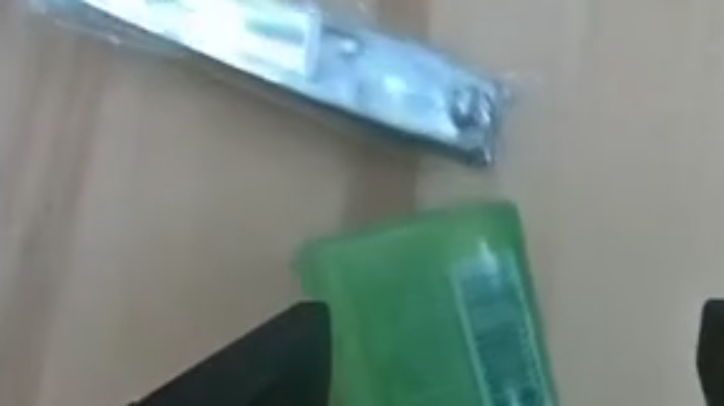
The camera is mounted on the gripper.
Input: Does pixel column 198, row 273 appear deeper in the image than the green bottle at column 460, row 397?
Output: Yes
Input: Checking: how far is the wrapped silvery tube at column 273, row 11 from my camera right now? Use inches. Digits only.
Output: 5.6
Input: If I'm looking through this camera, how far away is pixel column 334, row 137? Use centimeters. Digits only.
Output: 15.3
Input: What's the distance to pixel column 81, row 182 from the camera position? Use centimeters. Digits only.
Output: 14.2
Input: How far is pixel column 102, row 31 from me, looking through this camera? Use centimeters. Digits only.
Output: 14.5
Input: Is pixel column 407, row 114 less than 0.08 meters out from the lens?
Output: No
